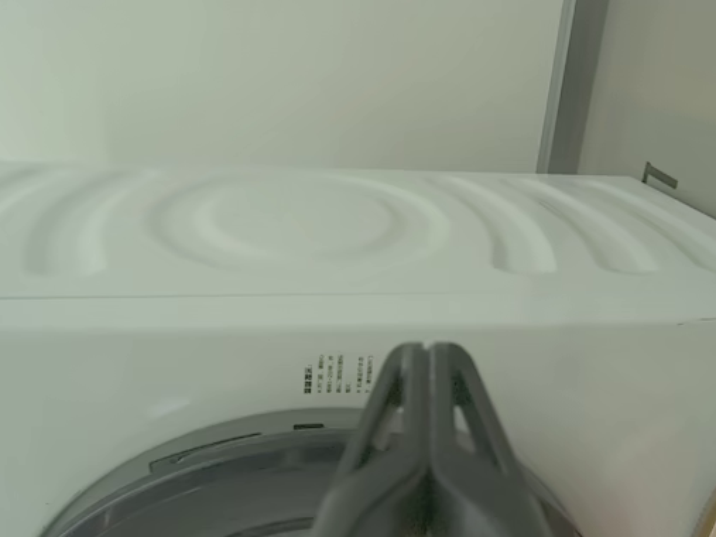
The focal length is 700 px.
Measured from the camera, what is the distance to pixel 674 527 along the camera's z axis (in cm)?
44.9

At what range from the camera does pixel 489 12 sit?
82.0cm

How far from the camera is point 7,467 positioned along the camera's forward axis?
351mm

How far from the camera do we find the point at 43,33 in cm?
75.7

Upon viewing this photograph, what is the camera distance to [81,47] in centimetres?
76.8

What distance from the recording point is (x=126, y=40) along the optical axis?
779 millimetres
